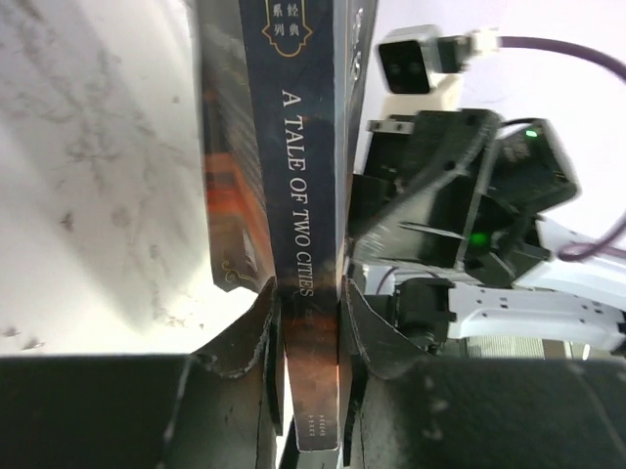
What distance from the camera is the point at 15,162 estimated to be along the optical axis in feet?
0.544

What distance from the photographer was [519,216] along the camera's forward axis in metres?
0.305

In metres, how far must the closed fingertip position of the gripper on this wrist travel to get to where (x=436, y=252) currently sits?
0.116

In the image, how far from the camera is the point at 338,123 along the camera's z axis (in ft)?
0.264

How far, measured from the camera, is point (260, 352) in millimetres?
78

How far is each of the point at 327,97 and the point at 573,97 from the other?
664 mm

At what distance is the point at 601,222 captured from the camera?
2.329 feet

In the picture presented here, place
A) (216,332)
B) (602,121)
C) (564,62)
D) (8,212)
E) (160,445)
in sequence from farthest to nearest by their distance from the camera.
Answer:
(602,121) → (564,62) → (216,332) → (8,212) → (160,445)

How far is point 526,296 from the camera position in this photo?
48.2 centimetres

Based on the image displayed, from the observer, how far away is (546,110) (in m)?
0.603

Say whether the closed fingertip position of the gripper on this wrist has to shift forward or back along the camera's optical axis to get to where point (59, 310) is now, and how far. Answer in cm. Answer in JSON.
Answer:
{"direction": "forward", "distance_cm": 3.0}

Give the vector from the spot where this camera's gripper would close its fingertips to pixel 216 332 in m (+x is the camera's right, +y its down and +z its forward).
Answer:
(-0.076, 0.055, 0.140)

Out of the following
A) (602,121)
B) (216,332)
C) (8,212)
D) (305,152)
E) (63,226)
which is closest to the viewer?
(305,152)

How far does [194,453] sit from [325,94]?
6.5 centimetres

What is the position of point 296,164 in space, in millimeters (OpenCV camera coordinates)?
(-5, -16, 86)

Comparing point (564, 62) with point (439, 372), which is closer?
point (439, 372)

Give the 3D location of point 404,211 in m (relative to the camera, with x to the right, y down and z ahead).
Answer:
(0.048, -0.013, 0.213)

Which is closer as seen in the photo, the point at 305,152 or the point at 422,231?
the point at 305,152

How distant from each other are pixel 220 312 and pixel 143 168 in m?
0.123

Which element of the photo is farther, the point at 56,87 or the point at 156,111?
the point at 156,111

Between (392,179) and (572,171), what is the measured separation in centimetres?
13.3

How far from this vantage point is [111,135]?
0.213m

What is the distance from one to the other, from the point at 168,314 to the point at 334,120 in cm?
20.7

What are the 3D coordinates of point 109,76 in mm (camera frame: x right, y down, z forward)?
(-118, -90, 214)

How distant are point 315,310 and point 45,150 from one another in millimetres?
156

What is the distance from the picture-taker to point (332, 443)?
0.519ft

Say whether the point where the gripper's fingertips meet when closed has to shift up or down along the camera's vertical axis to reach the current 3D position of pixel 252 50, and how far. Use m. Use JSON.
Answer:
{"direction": "up", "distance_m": 0.054}
